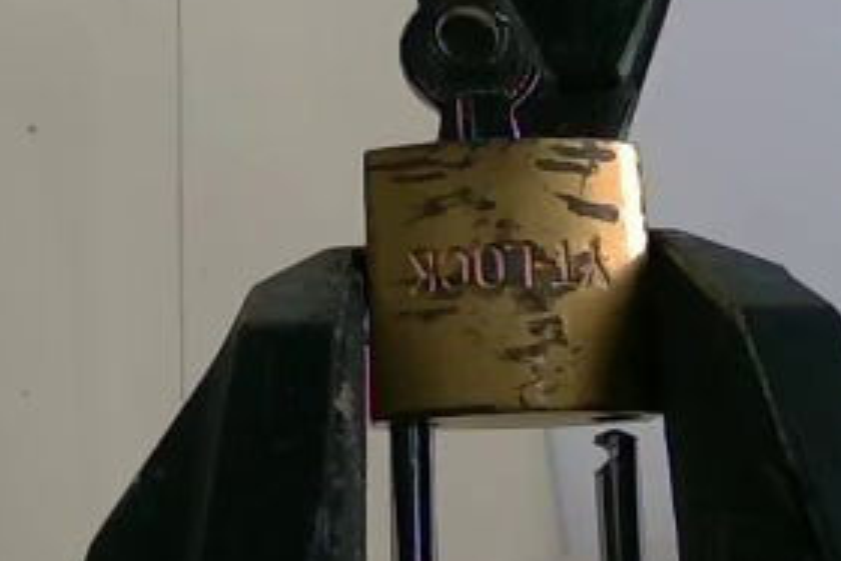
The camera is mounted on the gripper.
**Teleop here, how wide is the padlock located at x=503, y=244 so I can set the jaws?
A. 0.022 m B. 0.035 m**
A

